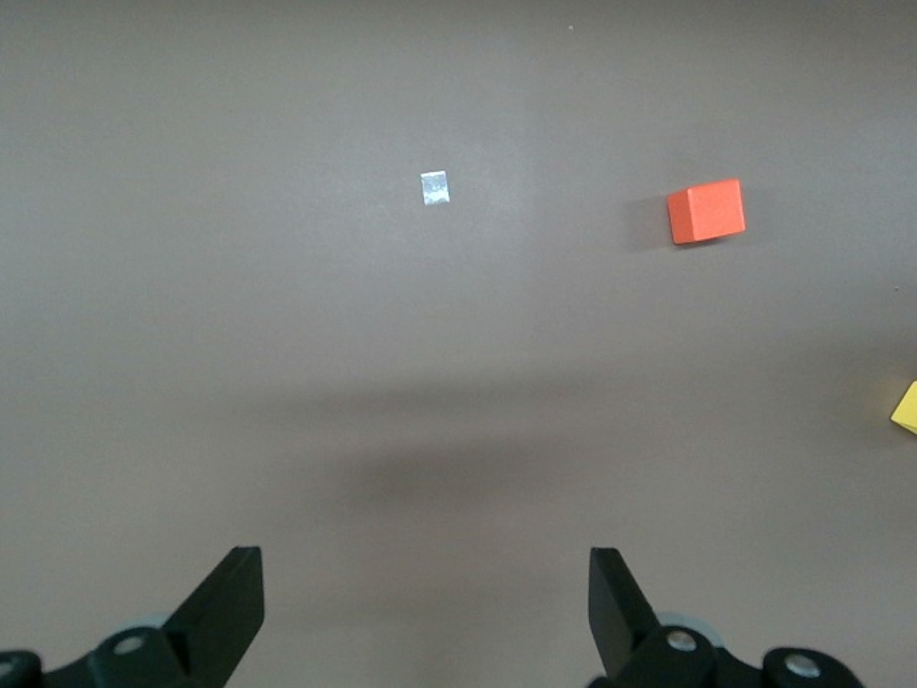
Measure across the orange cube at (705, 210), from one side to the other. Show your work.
True size: about 4.8 cm
Edges: (701, 186), (711, 238)
Size in pixels = sqrt((711 - 701)^2 + (238 - 186)^2) = 53 px
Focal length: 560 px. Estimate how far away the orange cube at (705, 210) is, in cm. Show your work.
Depth = focal length * true size / size in pixels = 560 * 4.8 / 53 = 50.7 cm
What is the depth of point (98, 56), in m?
0.509
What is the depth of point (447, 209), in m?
0.542
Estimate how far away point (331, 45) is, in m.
0.517
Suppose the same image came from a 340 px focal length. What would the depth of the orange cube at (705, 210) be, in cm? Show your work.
Depth = focal length * true size / size in pixels = 340 * 4.8 / 53 = 30.8 cm
